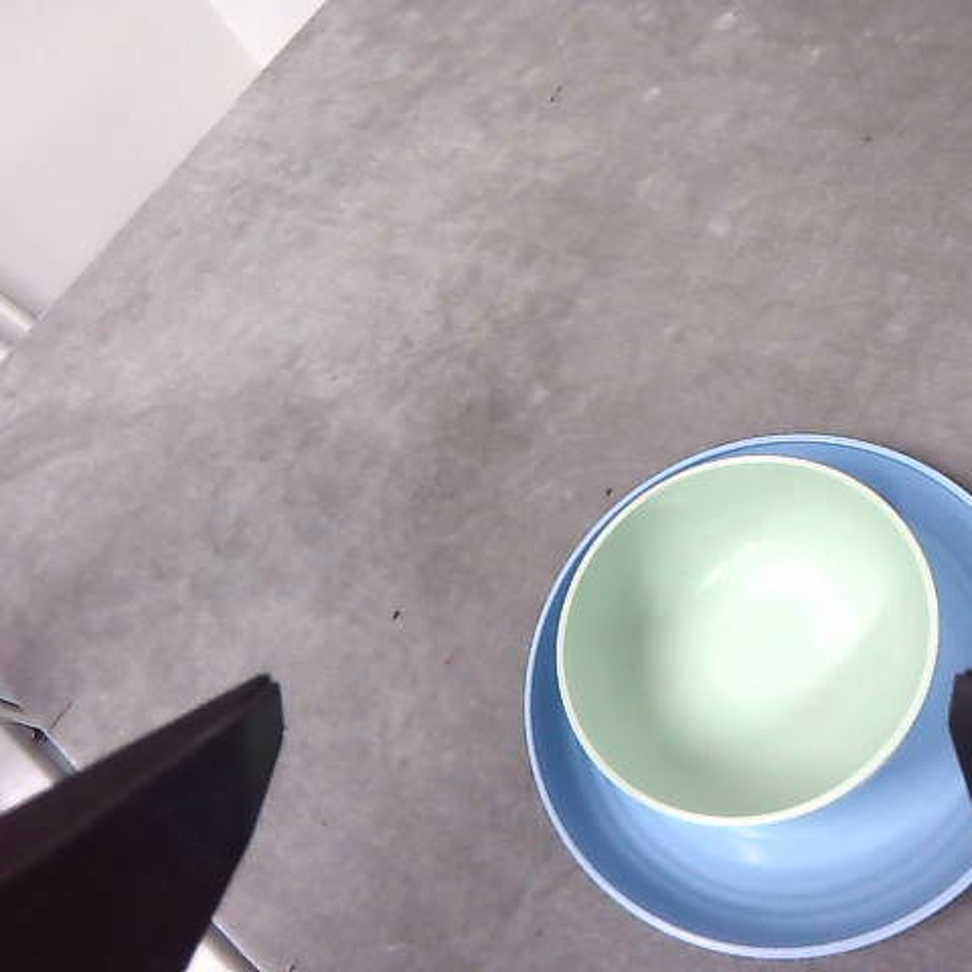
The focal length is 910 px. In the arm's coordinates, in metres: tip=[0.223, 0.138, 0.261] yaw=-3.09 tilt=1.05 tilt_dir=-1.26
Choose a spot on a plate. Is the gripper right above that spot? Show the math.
Plate: pixel (904, 869)
Spot straight below the gripper: (906, 970)
Offset right in the image ≈ 0.005 m
Offset up in the image ≈ 0.029 m
Image right, in the arm's axes = (cos(yaw), sin(yaw)) = (cos(-3.09), sin(-3.09)) = (-0.999, -0.052)
Image up, in the arm's axes = (-sin(yaw), cos(yaw)) = (0.052, -0.999)
Move = offset right × image right + offset up × image up = 0.005 × (-0.999, -0.052) + 0.029 × (0.052, -0.999) = (-0.003, -0.029) m
New position = tip + move = (0.223, 0.138) + (-0.003, -0.029) = (0.220, 0.109) m
Length of the move = √((-0.003)² + (-0.029)²) = 0.029 m
Lined up (within 0.02 m)? 0.029 ≥ 0.02, so no
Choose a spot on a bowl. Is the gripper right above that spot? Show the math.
Bowl: pixel (746, 636)
Spot straight below the gripper: (906, 970)
Offset right in the image ≈ -0.040 m
Offset up in the image ≈ 0.121 m
Image right, in the arm's axes = (cos(yaw), sin(yaw)) = (cos(-3.09), sin(-3.09)) = (-0.999, -0.052)
Image up, in the arm's axes = (-sin(yaw), cos(yaw)) = (0.052, -0.999)
Move = offset right × image right + offset up × image up = -0.040 × (-0.999, -0.052) + 0.121 × (0.052, -0.999) = (0.046, -0.119) m
New position = tip + move = (0.223, 0.138) + (0.046, -0.119) = (0.269, 0.019) m
Length of the move = √(0.046² + (-0.119)²) = 0.128 m
Lined up (within 0.02 m)? 0.128 ≥ 0.02, so no
